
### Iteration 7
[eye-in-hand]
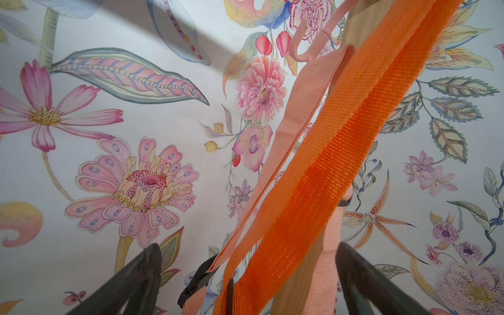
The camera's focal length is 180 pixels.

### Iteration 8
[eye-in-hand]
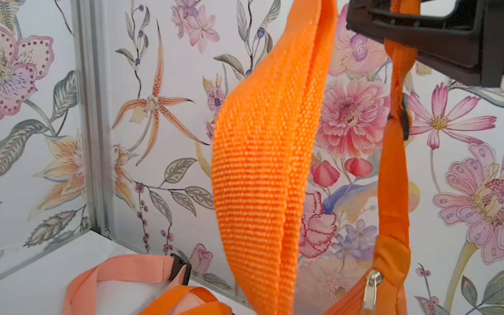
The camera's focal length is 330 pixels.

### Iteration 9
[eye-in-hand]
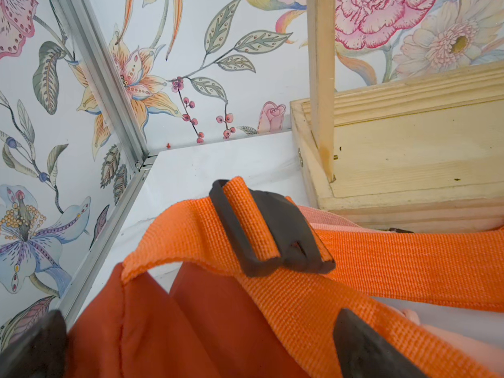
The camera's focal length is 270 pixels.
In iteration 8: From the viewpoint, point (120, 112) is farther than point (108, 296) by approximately 4 inches.
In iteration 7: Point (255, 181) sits 15 inches from the camera.
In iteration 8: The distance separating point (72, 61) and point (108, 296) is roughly 15 inches.
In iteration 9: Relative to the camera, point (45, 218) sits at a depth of 12 inches.
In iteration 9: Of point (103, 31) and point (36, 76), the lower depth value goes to point (36, 76).
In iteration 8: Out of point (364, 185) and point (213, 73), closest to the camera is point (364, 185).
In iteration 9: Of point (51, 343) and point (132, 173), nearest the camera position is point (51, 343).
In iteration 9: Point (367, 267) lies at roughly 7 inches from the camera.
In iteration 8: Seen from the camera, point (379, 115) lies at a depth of 17 inches.
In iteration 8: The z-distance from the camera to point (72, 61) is 25 inches.
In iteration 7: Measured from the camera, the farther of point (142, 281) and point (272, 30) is point (272, 30).
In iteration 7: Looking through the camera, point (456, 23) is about 16 inches away.
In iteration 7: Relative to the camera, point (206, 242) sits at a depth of 13 inches.
